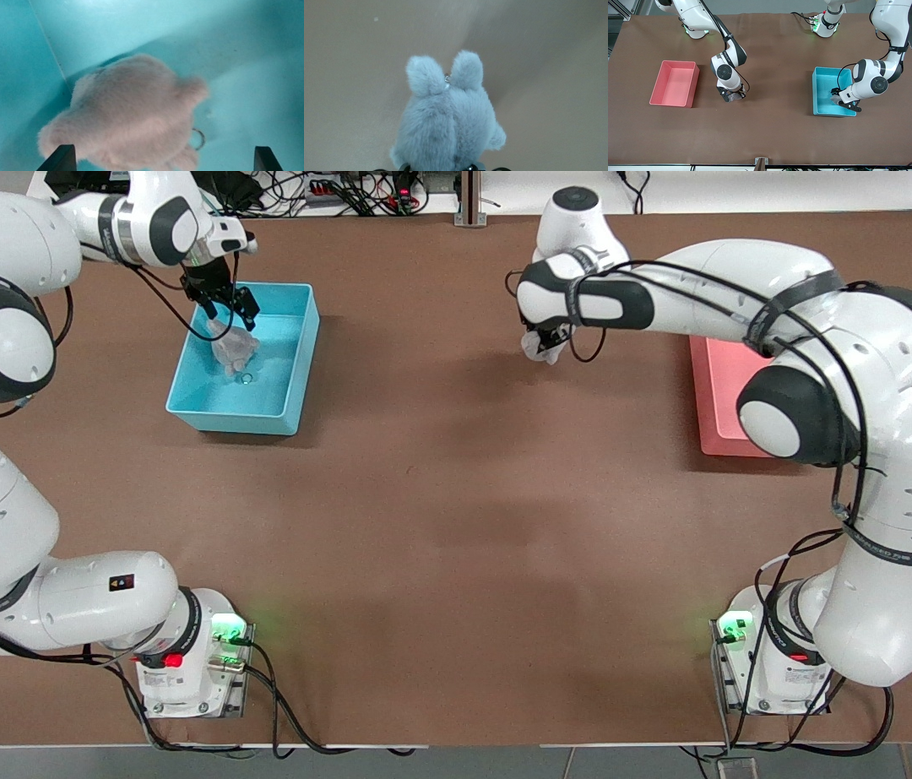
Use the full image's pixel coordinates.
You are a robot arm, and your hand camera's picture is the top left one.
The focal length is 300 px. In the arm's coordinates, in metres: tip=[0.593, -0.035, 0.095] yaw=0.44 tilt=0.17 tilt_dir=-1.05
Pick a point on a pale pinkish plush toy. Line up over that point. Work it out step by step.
Pale pinkish plush toy: pixel (130, 115)
Where the gripper would land: (167, 132)
Offset right in the picture: about -0.021 m
Offset up in the picture: about 0.018 m
Picture right, in the arm's axes = (cos(yaw), sin(yaw)) = (cos(0.44), sin(0.44)) = (0.905, 0.426)
Picture up, in the arm's axes = (-sin(yaw), cos(yaw)) = (-0.426, 0.905)
Move = offset right * picture right + offset up * picture up = -0.021 * (0.905, 0.426) + 0.018 * (-0.426, 0.905) = (-0.027, 0.007) m
Target = tip + move = (0.593, -0.035) + (-0.027, 0.007) = (0.566, -0.028) m
Distance to move = sqrt((-0.027)^2 + 0.007^2) = 0.028 m
Lined up before moving (within 0.02 m)? 0.028 >= 0.02, so no
